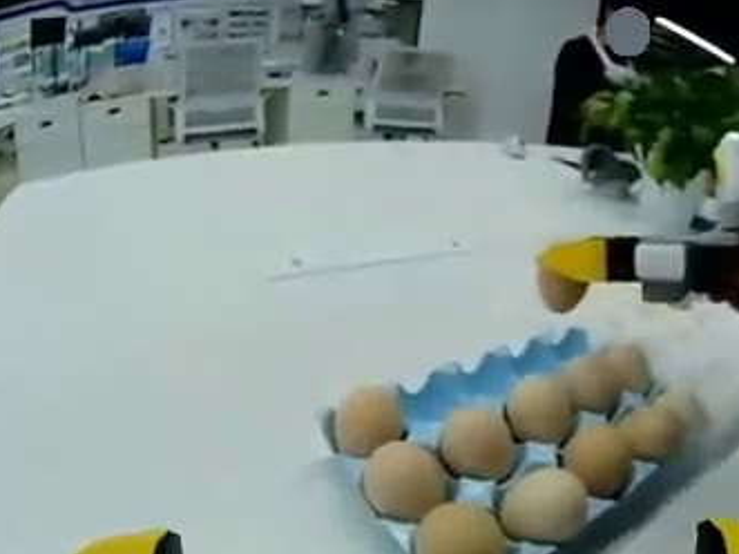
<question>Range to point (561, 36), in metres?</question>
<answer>approximately 2.983 m</answer>
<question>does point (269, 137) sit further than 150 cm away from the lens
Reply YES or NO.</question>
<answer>YES</answer>
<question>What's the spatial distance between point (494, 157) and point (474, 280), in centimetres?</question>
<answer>approximately 66.5 cm</answer>
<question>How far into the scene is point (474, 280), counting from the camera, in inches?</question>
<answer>approximately 19.9 in</answer>
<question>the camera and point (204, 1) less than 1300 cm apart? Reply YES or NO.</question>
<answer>YES</answer>
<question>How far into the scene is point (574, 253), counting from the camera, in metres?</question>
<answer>approximately 0.277 m</answer>
